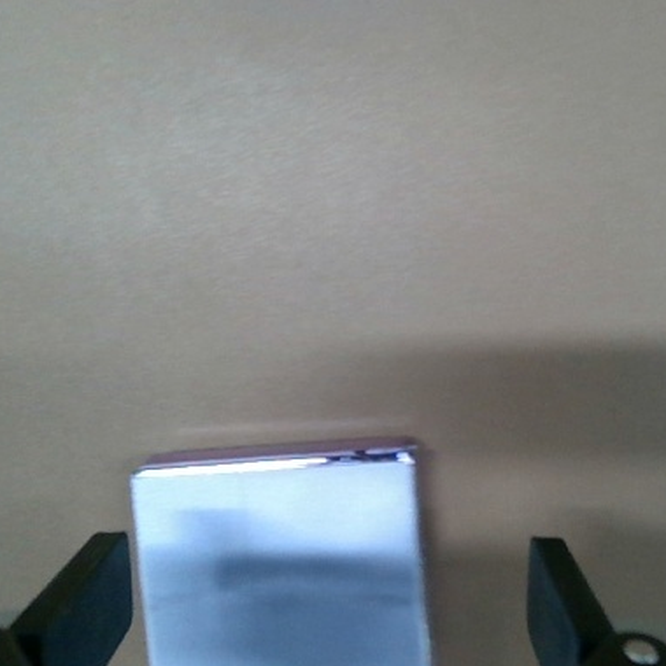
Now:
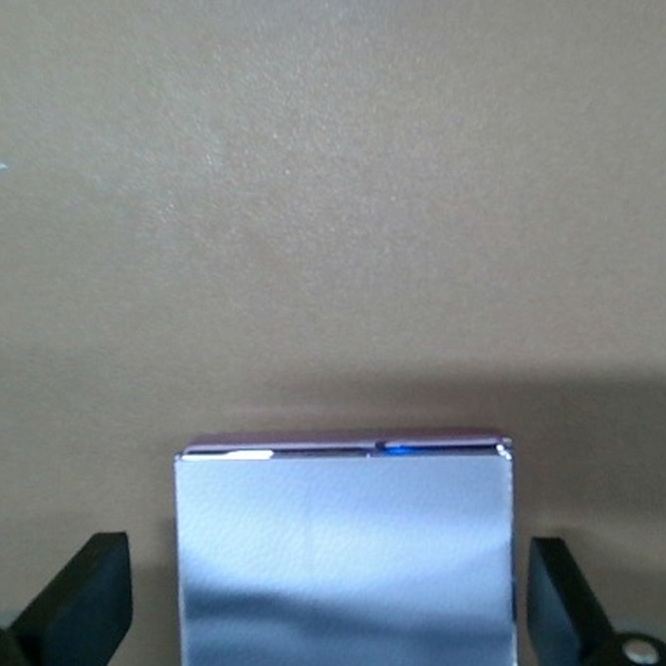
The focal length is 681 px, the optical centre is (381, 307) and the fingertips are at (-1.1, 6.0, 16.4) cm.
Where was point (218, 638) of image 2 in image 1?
[177, 625]
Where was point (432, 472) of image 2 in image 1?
[346, 479]
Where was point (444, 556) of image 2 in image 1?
[360, 548]
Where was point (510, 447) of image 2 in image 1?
[419, 450]
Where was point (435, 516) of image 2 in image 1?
[351, 515]
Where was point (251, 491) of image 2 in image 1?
[197, 501]
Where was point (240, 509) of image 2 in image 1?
[189, 516]
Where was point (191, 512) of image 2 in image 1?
[148, 521]
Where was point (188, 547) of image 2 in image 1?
[146, 549]
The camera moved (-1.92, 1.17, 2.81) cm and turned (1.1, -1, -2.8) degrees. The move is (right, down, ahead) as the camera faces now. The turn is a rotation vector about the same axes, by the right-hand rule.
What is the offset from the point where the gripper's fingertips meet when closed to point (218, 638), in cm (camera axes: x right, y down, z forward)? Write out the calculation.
In image 1: (177, 625)
Lens distortion: small
With the camera's turn undone = (177, 625) rotated by (-1.1, 1, 2.8) degrees = (172, 629)
Disparity in x = 172 - 218 = -46 px
Pixels from centre = 172 - 381 = -209 px
Depth = (focal length · move right - pixels from centre · move ahead) / disparity = (681 · (-1.92) - (-209) · 2.81) / (-46) = (-1307.52 - (-587.29)) / (-46) = -720.23 / (-46) = 15.7 cm
Right of the camera = (x - centre x) · depth / focal length = (218 - 381) · 15.7 / 681 = -3.8 cm
Down from the camera = (y - centre y) · depth / focal length = (638 - 307) · 15.7 / 681 = 7.6 cm
Offset = (right, down, depth) - fingertips = (-3.8, 7.6, 15.7) - (-1.1, 6.0, 16.4) = (-2.7, 1.6, -0.7) cm
Is that point where the fingertips would close? maybe
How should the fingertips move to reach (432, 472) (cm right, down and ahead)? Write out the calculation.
In image 1: (346, 479)
Lens distortion: small
With the camera's turn undone = (346, 479) rotated by (-1.1, 1, 2.8) degrees = (349, 491)
Disparity in x = 349 - 432 = -83 px
Pixels from centre = 349 - 381 = -32 px
Depth = (focal length · move right - pixels from centre · move ahead) / disparity = (681 · (-1.92) - (-32) · 2.81) / (-83) = (-1307.52 - (-89.92)) / (-83) = -1217.6 / (-83) = 14.7 cm
Right of the camera = (x - centre x) · depth / focal length = (432 - 381) · 14.7 / 681 = 1.1 cm
Down from the camera = (y - centre y) · depth / focal length = (472 - 307) · 14.7 / 681 = 3.6 cm
Offset = (right, down, depth) - fingertips = (1.1, 3.6, 14.7) - (-1.1, 6.0, 16.4) = (2.2, -2.4, -1.7) cm
Is that point where the fingertips would close? no
